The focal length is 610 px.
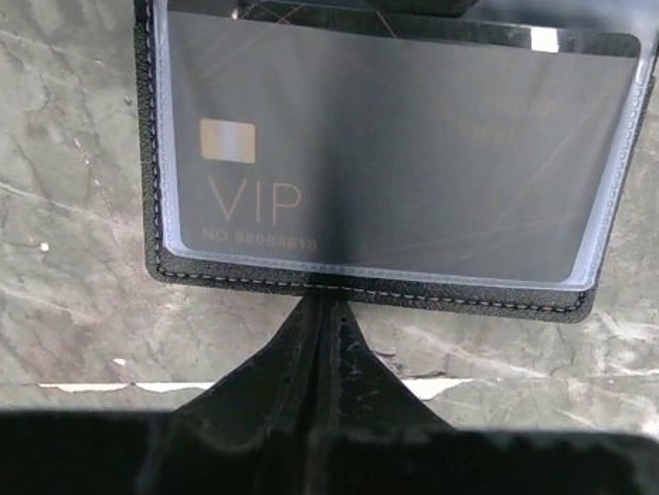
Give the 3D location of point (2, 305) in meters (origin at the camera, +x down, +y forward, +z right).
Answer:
(0.015, 0.159, -0.084)

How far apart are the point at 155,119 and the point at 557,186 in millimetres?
82

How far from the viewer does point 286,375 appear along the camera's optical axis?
0.092 m

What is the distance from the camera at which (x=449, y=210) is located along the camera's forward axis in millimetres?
126

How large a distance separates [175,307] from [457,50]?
9.2cm

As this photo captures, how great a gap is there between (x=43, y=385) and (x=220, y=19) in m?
0.116

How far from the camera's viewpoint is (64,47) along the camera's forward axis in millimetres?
127

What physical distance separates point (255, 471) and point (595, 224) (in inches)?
4.13

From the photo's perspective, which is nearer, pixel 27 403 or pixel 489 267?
pixel 489 267

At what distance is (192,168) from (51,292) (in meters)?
0.059

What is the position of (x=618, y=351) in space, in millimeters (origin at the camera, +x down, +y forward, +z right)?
(26, 154, 74)

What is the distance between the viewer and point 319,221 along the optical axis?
0.129 m

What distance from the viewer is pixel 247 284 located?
13.8 centimetres

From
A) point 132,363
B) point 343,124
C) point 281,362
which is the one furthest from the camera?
point 132,363

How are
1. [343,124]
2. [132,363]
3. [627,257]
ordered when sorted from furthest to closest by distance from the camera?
1. [132,363]
2. [627,257]
3. [343,124]

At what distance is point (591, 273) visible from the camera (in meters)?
0.132

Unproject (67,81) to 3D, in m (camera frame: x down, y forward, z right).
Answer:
(-0.035, 0.130, -0.055)

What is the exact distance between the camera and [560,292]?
0.134 metres

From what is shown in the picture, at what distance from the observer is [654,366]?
0.510ft

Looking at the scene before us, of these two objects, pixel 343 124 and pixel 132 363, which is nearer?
pixel 343 124

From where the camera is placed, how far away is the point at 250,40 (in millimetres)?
113

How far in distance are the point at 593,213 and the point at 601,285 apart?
1.11 inches
